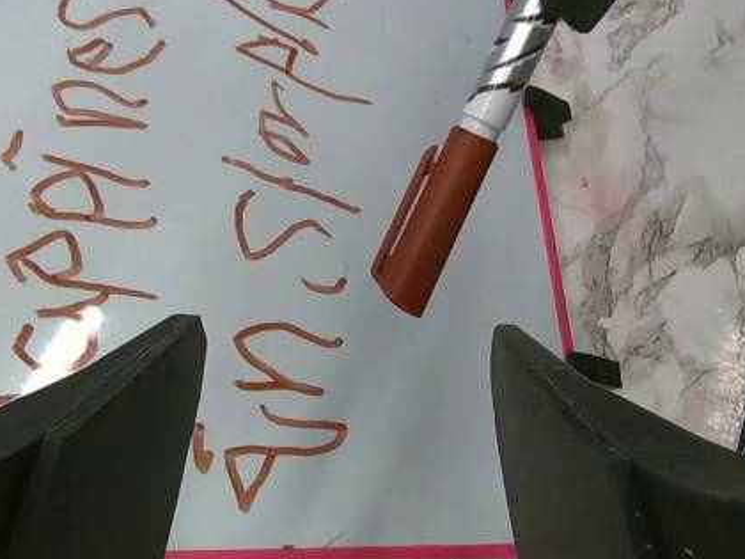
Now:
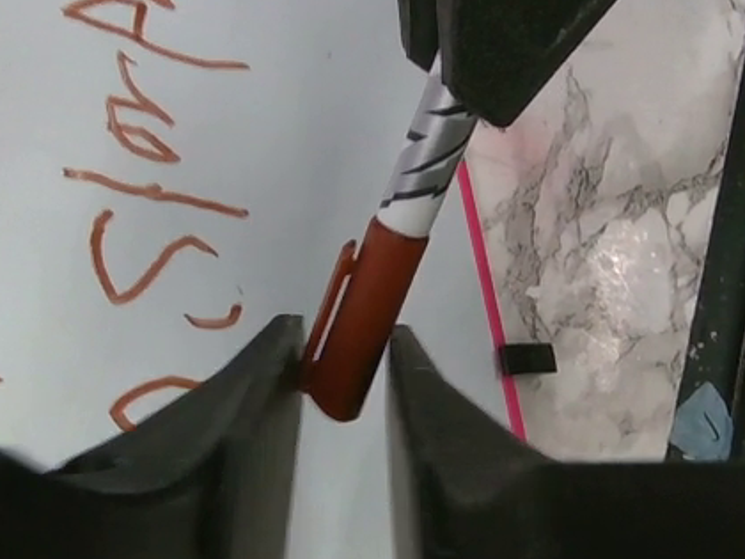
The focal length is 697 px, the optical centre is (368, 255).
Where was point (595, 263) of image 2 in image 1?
[664, 302]
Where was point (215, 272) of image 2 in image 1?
[328, 250]
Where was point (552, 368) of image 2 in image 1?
[617, 382]
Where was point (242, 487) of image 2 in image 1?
on the gripper
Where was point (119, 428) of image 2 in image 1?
[239, 353]
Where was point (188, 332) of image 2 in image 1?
[302, 291]
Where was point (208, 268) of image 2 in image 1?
[323, 246]
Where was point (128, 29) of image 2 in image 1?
[282, 65]
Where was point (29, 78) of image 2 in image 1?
[206, 90]
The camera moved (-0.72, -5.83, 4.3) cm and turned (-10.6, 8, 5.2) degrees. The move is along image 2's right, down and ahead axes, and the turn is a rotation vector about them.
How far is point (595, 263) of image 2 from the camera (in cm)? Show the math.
Same point in image 1: (664, 302)
Lens distortion: small
Corrected for the turn = (664, 302) rotated by (10.6, -8, -5.2) degrees = (554, 152)
Shift in y = 152 - 263 = -111 px
Pixels from centre = 152 - 255 = -103 px
Depth = (focal length * move down - pixels from centre * move ahead) / shift = (697 * (-5.83) - (-103) * 4.3) / (-111) = (-4063.51 - (-442.9)) / (-111) = -3620.61 / (-111) = 32.6 cm
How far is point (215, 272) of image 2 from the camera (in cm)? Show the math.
Same point in image 1: (328, 250)
Lens distortion: small
Corrected for the turn = (328, 250) rotated by (10.6, -8, -5.2) degrees = (221, 126)
Shift in y = 126 - 272 = -146 px
Pixels from centre = 126 - 255 = -129 px
Depth = (focal length * move down - pixels from centre * move ahead) / shift = (697 * (-5.83) - (-129) * 4.3) / (-146) = (-4063.51 - (-554.7)) / (-146) = -3508.81 / (-146) = 24.0 cm
